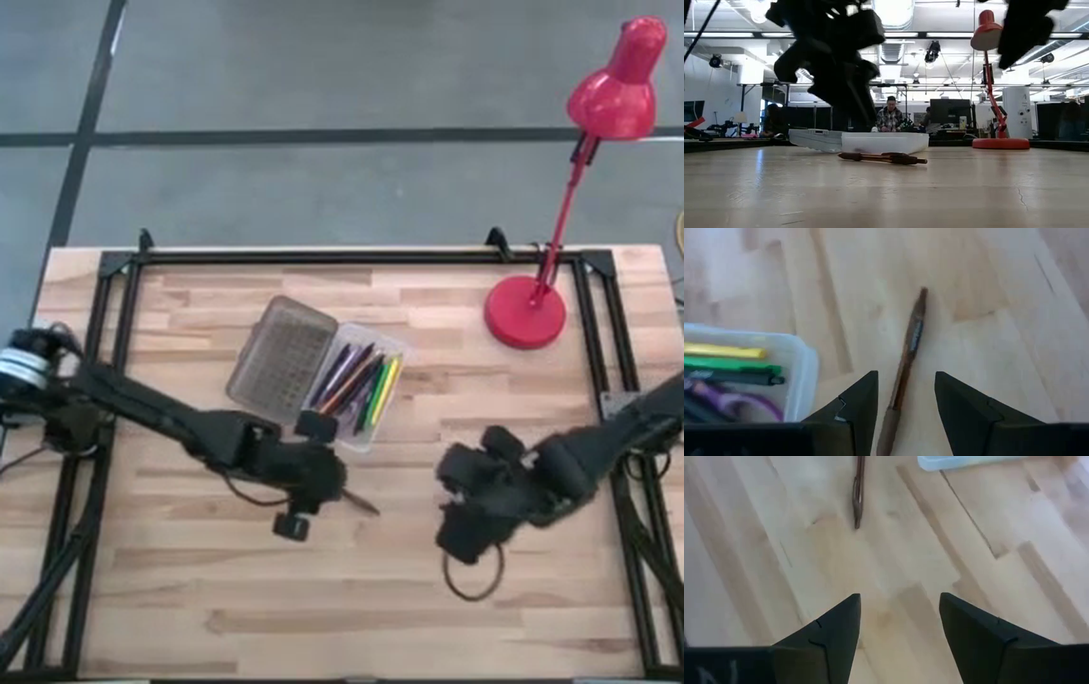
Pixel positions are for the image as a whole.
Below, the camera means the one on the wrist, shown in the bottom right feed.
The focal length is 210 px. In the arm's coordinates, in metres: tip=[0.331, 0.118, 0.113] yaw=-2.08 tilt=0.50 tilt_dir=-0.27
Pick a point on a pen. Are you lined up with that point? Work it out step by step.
Pen: at (857, 491)
Where the gripper would land: (910, 600)
Offset right in the image ≈ -0.060 m
Offset up in the image ≈ 0.130 m
Image right, in the arm's axes = (cos(yaw), sin(yaw)) = (cos(-2.08), sin(-2.08)) = (-0.487, -0.873)
Image up, in the arm's axes = (-sin(yaw), cos(yaw)) = (0.873, -0.487)
Move = offset right * image right + offset up * image up = -0.060 * (-0.487, -0.873) + 0.130 * (0.873, -0.487) = (0.143, -0.011) m
New position = tip + move = (0.331, 0.118) + (0.143, -0.011) = (0.474, 0.107) m
Distance to move = sqrt(0.143^2 + (-0.011)^2) = 0.143 m
Lined up (within 0.02 m)? 0.143 >= 0.02, so no
